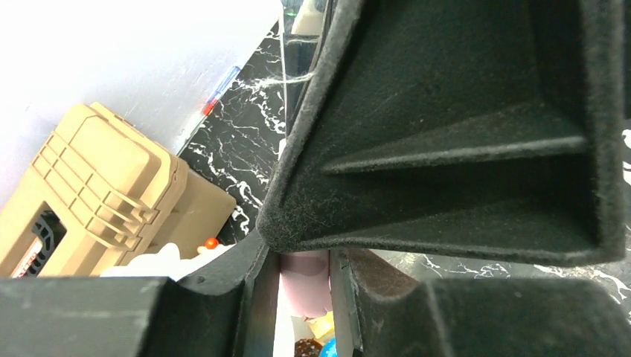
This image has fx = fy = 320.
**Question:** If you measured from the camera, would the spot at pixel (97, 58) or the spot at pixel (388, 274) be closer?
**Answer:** The spot at pixel (388, 274)

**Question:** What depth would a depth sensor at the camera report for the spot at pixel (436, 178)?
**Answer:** 7.0 cm

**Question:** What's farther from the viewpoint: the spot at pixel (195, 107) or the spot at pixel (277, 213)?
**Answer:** The spot at pixel (195, 107)

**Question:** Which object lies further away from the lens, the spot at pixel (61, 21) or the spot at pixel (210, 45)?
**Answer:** The spot at pixel (210, 45)

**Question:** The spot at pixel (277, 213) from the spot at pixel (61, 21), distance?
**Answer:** 55.3 cm

